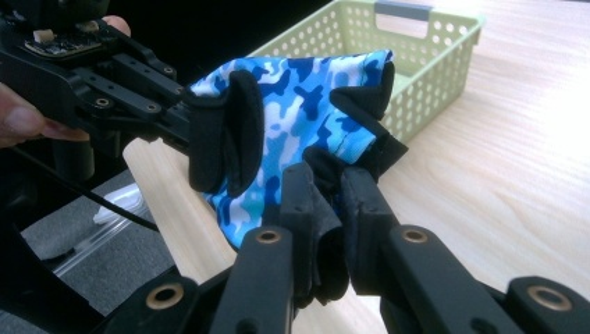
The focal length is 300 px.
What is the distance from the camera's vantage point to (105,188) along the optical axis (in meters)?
1.387

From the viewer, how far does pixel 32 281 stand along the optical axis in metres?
0.424

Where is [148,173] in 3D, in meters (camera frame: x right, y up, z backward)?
(-0.204, -0.007, -0.422)

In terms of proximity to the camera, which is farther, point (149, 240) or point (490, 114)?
point (149, 240)

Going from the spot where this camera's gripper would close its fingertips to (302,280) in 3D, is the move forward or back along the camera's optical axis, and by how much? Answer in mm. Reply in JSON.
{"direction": "back", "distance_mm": 42}

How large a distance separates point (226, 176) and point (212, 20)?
1039mm

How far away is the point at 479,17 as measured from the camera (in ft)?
0.965

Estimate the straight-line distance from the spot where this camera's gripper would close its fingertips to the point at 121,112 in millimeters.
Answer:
119

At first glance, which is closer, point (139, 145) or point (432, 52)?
point (432, 52)

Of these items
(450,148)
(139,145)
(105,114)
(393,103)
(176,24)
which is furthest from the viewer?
(176,24)

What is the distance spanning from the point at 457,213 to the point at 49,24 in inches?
12.29

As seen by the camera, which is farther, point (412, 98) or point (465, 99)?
point (465, 99)

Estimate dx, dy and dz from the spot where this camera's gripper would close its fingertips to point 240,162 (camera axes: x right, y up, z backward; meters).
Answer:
(-0.037, 0.011, -0.043)

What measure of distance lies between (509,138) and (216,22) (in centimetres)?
101.3

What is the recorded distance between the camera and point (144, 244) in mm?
1181

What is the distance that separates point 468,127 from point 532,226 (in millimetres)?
119

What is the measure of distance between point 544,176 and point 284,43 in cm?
32.3

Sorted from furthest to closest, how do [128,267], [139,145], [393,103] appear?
[128,267] → [139,145] → [393,103]

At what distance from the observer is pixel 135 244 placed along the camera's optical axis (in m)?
1.193

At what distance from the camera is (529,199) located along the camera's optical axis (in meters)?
0.249

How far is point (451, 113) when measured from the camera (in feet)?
1.095

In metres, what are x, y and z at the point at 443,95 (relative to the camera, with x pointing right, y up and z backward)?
(0.159, 0.077, -0.320)

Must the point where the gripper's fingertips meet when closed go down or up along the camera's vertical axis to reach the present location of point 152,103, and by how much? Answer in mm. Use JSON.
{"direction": "up", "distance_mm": 44}

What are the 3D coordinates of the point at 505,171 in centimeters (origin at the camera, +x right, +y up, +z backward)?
(19.2, -0.4, -27.2)

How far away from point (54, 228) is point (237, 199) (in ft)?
5.493

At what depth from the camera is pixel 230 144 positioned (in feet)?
0.514

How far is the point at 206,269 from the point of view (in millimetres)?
295
